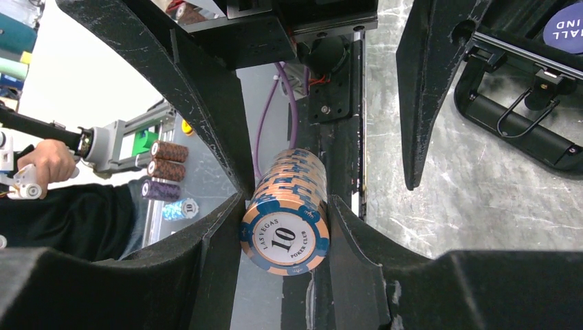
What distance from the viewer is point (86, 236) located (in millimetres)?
832

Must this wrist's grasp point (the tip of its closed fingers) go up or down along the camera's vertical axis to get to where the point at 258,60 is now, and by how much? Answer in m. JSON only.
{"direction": "up", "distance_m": 0.078}

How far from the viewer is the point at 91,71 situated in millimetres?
1337

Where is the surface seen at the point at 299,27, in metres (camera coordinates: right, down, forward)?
(0.001, -0.074, 0.162)

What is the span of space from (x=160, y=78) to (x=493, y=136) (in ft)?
1.015

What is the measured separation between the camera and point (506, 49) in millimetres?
261

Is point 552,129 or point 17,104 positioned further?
point 17,104

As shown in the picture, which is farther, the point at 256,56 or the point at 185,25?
the point at 256,56

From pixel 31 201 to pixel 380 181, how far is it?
3.148 feet

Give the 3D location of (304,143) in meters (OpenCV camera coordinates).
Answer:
(0.011, -0.031, 0.452)

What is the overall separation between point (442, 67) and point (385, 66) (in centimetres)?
30.5

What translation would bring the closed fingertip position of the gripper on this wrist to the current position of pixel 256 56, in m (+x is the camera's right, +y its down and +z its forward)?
(-0.017, -0.078, 0.017)

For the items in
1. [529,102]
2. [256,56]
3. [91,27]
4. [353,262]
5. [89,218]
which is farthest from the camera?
[89,218]

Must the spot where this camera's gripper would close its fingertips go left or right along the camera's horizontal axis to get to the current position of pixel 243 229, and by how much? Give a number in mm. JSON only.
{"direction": "left", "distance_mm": 18}

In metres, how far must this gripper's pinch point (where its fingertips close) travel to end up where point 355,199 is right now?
0.247

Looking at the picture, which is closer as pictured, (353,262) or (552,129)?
(353,262)

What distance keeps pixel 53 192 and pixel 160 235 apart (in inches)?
18.69

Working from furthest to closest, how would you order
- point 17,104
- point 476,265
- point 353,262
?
point 17,104 > point 353,262 > point 476,265

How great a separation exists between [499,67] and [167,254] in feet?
1.172

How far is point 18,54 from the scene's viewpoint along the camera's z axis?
6.568 feet

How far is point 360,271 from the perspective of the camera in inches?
2.69

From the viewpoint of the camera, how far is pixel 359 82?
0.413 metres

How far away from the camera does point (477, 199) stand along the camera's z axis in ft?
0.969

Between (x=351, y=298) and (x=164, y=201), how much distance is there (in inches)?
26.65

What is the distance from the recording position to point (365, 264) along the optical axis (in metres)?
0.064

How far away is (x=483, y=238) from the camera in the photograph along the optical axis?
0.285 meters

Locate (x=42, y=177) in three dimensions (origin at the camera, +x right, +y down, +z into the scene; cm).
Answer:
(-68.5, 3.6, 79.6)
